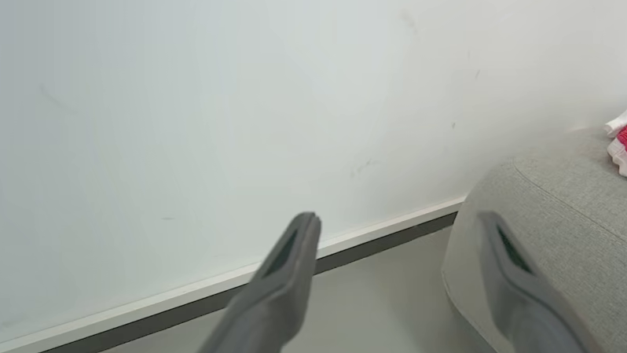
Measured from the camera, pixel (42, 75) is 418 millimetres away.
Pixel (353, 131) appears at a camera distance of 599 millimetres.
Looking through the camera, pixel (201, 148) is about 520 millimetres away.
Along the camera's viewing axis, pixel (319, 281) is 713 millimetres out.
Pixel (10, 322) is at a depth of 533 millimetres.
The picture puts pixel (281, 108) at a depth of 533 millimetres.
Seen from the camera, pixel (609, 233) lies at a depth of 325 millimetres.
